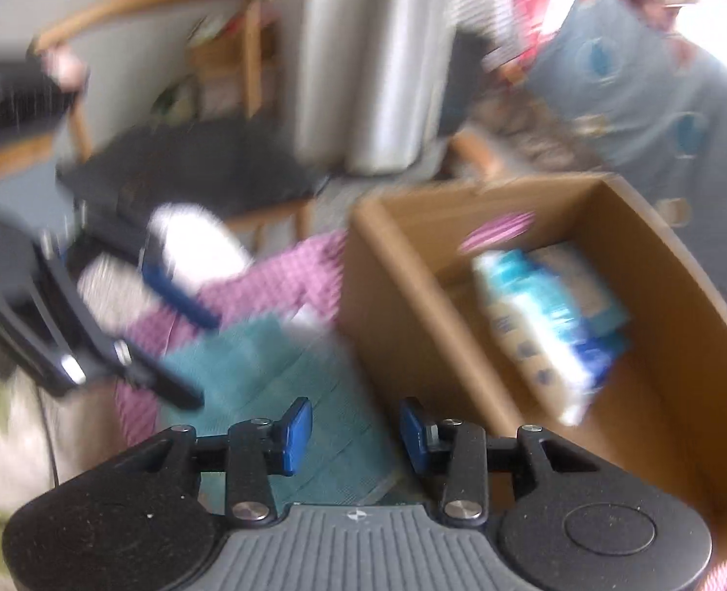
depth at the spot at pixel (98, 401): 0.23 meters
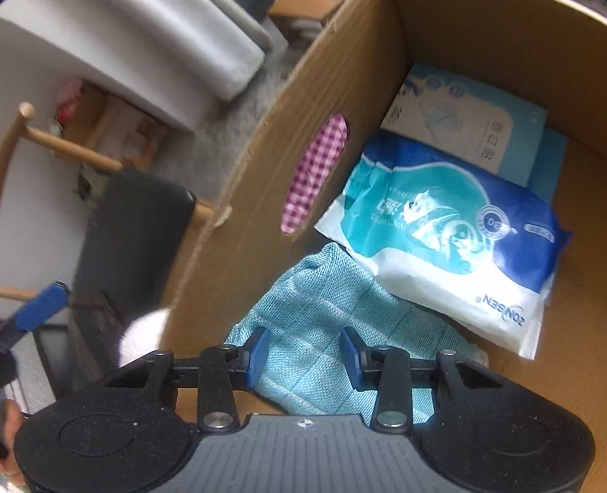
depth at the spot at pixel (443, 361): 0.08 meters
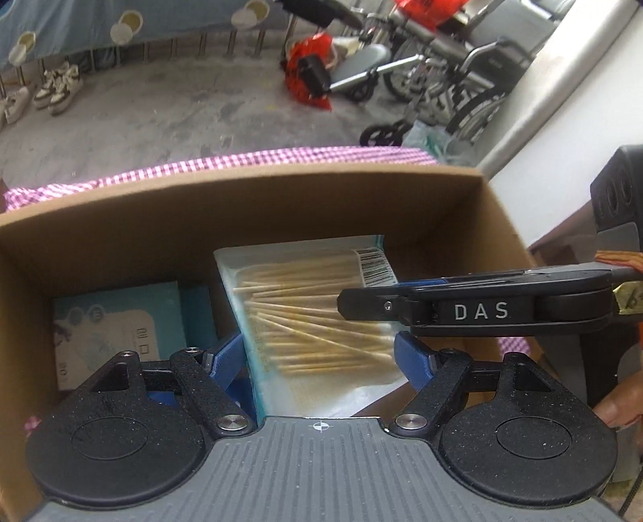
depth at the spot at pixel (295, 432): 0.06 meters
